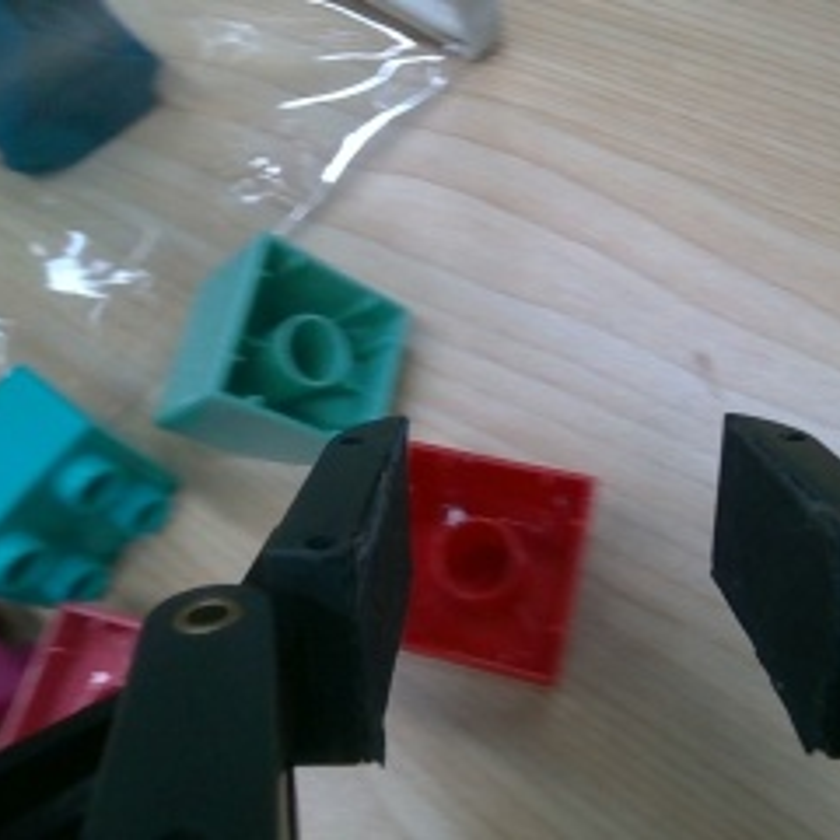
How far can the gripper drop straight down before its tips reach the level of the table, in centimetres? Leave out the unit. 2.8
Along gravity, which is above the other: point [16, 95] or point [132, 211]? point [16, 95]
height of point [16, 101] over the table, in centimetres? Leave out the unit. 2.0
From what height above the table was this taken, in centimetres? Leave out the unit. 13.5
